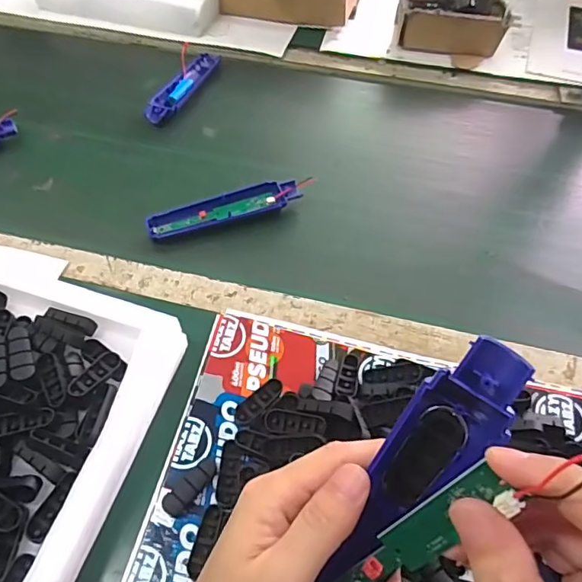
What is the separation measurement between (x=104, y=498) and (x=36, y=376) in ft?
0.353

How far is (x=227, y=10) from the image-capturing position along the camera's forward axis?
31.48 inches

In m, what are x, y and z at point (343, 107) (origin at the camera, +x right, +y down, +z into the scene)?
(0.072, -0.256, 0.701)

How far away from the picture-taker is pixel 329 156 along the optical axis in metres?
0.619

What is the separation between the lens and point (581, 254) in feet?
1.884

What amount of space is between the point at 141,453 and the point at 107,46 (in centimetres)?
65.7

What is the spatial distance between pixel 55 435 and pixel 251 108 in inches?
19.52

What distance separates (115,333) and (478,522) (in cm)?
32.9

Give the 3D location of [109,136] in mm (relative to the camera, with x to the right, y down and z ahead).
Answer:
(-232, -197, 632)

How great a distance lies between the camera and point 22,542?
33.5cm

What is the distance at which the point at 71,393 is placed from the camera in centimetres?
37.6

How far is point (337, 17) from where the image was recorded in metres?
0.789

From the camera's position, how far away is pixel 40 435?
0.364 m

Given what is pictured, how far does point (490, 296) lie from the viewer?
530 mm

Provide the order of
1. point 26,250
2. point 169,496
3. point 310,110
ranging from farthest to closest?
point 310,110 > point 26,250 > point 169,496

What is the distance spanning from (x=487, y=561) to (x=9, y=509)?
0.306 meters

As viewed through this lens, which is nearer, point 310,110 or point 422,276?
point 422,276

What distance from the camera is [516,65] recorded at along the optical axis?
0.759 metres

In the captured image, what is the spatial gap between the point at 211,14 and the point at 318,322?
0.571 m

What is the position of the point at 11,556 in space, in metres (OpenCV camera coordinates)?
(-0.182, 0.172, 0.325)

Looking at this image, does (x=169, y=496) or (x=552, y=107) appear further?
(x=552, y=107)

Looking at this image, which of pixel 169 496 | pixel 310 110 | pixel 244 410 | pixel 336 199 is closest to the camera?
pixel 169 496

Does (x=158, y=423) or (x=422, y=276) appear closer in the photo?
(x=158, y=423)
